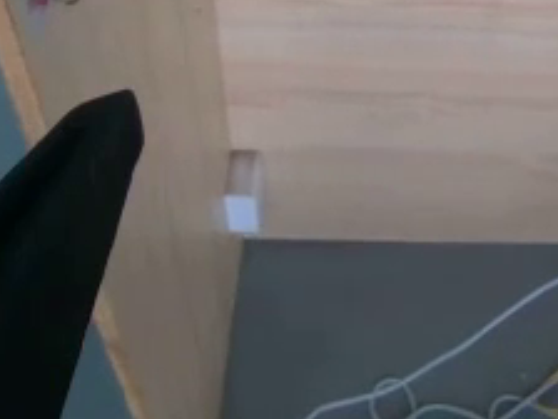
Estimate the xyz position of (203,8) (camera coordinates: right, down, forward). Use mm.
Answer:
(-77, -216, 902)

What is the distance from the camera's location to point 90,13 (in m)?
0.51

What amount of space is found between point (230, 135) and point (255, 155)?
4.8 cm

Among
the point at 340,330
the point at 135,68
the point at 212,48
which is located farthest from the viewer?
the point at 340,330

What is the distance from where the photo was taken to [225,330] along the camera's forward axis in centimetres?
117.2

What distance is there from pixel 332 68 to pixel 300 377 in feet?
1.46

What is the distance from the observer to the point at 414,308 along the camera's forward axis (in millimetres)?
1250

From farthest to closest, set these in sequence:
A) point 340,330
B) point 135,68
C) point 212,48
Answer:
point 340,330, point 212,48, point 135,68

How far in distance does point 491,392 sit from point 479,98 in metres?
0.42

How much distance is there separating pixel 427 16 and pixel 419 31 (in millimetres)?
24

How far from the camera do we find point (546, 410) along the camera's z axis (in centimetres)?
114.5

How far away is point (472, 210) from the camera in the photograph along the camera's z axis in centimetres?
124.7

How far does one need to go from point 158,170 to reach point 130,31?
0.14 m

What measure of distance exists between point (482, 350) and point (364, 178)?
0.30 m

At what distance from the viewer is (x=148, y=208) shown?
69.6cm

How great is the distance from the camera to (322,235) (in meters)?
1.31

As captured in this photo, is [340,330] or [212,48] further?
[340,330]

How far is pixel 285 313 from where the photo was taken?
4.134 ft

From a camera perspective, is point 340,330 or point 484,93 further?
point 340,330

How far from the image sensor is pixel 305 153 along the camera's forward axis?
116.7cm

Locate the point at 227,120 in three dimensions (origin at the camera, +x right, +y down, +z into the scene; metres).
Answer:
(-0.060, -0.117, 1.112)

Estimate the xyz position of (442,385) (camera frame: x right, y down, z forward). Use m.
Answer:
(0.238, 0.251, 1.181)
